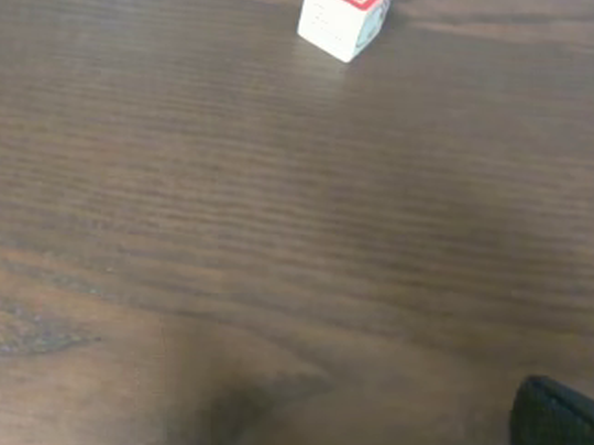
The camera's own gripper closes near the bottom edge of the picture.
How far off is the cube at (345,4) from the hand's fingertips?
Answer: around 209 mm
